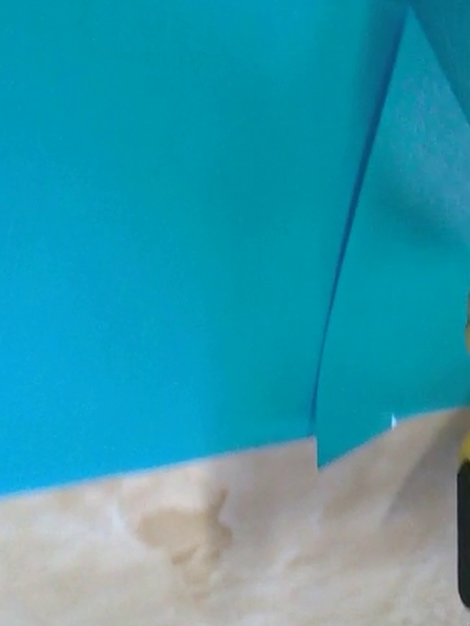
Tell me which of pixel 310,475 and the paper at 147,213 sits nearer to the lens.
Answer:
paper at 147,213
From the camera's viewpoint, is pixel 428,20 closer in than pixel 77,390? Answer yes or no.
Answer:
yes
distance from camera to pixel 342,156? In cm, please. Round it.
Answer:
9
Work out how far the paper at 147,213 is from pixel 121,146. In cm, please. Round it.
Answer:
1
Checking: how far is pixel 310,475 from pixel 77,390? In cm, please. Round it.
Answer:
8
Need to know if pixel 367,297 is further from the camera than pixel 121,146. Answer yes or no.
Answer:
yes
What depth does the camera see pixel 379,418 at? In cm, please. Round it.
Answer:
15
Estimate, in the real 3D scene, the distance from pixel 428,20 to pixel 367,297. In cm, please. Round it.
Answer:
5
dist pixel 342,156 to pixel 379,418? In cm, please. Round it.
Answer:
8
